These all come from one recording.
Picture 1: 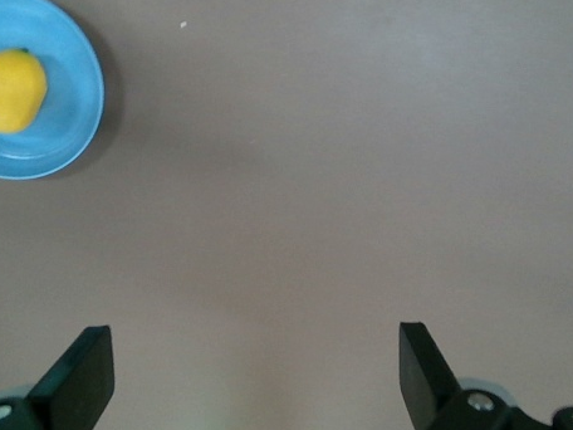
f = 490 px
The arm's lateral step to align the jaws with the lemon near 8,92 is 25.6cm to the left.
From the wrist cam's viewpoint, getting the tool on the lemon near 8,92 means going up.
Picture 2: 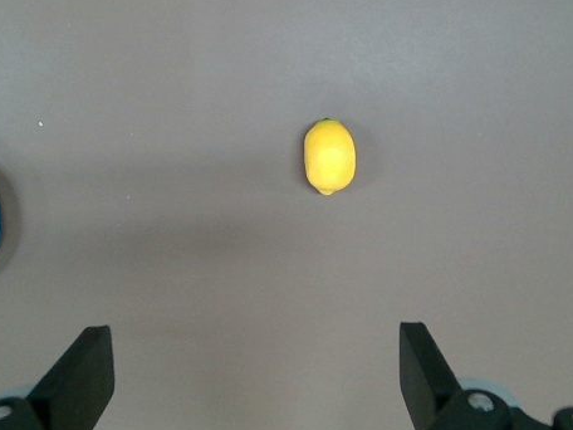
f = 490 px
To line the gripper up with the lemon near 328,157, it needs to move 6.0cm to the right.
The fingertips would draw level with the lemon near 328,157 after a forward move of 39.3cm.
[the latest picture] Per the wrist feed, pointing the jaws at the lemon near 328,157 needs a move up.
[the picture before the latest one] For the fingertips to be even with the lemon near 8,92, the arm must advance 31.5cm.
